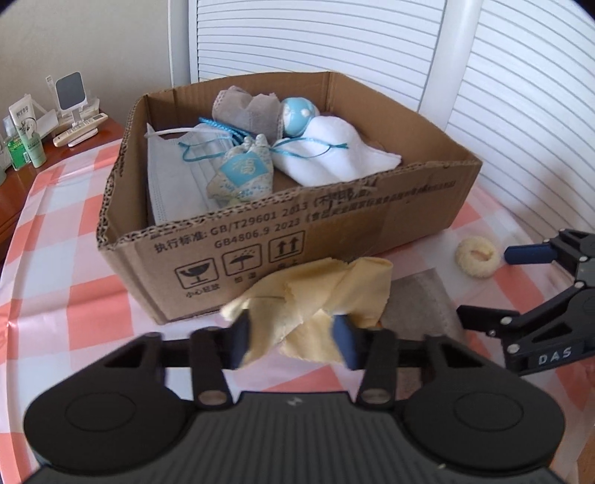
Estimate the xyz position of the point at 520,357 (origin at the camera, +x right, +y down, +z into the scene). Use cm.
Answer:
(11.7, 5.6, 9.9)

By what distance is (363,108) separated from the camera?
29.2cm

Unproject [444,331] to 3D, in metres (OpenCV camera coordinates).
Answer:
(0.097, 0.053, 0.154)

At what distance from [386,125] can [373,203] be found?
0.553 feet

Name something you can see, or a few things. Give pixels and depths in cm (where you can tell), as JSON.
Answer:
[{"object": "grey fabric pouch", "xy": [424, 302], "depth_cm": 16.7}, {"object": "cream knitted ring", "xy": [477, 258]}, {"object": "counter", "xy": [67, 261], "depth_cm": 17.8}, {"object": "open brown cardboard box", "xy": [335, 227], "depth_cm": 15.2}, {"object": "crumpled pale yellow cloth", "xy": [320, 294], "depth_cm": 13.9}]

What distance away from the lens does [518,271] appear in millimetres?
205

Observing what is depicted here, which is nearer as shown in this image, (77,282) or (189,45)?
(77,282)

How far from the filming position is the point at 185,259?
0.121 m

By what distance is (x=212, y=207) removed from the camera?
191 millimetres

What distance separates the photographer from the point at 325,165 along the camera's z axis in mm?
234

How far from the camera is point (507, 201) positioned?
342 mm

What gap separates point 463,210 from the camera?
10.05 inches

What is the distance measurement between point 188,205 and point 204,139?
0.088 metres

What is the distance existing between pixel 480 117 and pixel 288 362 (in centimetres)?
41.0

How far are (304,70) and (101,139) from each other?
44.9 cm

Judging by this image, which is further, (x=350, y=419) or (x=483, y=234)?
(x=483, y=234)

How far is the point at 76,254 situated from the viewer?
184mm

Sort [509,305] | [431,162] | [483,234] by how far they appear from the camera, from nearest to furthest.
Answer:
[431,162], [509,305], [483,234]
